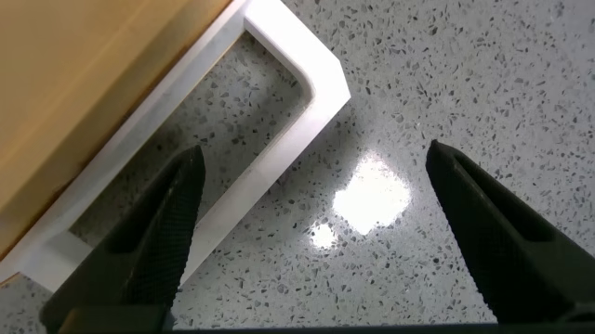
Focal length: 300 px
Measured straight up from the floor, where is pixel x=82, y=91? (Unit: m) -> Its height is 0.077 m.
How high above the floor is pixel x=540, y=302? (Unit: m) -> Its height is 0.110 m.
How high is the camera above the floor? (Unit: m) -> It's 0.164 m up.
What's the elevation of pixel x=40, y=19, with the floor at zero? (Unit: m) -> It's 0.073 m up.
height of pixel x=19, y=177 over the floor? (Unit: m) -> Its height is 0.078 m.
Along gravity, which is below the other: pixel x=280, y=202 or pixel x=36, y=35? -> It's pixel x=280, y=202.
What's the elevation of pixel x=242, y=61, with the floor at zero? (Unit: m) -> Its height is 0.000 m.
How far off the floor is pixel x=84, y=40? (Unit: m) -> It's 0.074 m up.
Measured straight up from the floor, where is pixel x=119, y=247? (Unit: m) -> It's 0.086 m up.
